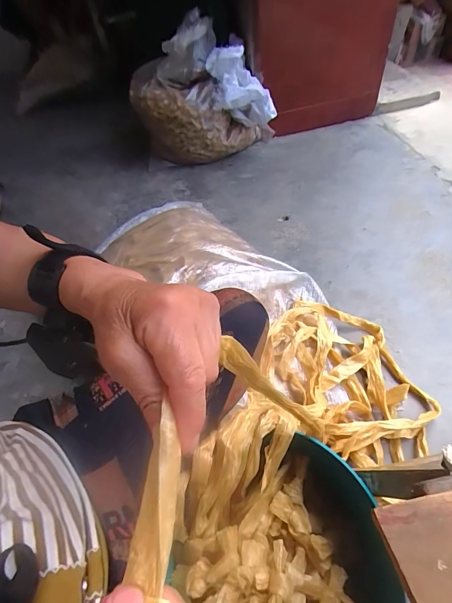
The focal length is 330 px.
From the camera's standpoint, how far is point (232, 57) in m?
1.126

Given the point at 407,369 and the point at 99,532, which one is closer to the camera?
the point at 99,532

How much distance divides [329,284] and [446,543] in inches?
28.85

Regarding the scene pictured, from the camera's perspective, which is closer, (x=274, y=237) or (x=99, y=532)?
(x=99, y=532)

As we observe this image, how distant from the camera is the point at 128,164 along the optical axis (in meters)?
1.398

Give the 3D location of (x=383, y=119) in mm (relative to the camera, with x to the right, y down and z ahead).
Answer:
(707, -813, 1455)

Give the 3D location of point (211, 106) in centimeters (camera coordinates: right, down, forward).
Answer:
(-5.2, -70.5, 118.0)

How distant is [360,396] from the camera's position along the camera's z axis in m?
0.667

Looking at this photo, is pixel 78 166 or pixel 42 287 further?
pixel 78 166

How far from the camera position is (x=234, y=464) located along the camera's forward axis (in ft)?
1.284

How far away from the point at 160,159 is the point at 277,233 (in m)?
0.660

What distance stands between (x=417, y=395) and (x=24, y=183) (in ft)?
6.269

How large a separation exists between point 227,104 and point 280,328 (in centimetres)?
90.6

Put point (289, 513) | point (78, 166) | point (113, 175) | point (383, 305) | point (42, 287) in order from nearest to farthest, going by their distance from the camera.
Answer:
point (42, 287)
point (289, 513)
point (383, 305)
point (113, 175)
point (78, 166)

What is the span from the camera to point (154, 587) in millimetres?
140

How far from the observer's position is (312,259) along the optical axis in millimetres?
951

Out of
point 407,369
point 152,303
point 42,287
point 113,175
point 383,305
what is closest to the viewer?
point 152,303

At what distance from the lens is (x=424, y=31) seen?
187.9cm

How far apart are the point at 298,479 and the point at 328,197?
0.953 m

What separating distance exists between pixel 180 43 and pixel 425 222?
1.026 m

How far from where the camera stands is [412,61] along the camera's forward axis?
6.096 ft

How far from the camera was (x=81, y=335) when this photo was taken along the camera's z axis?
0.270 meters

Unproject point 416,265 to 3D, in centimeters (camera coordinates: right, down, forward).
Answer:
(52.5, -10.0, 89.7)
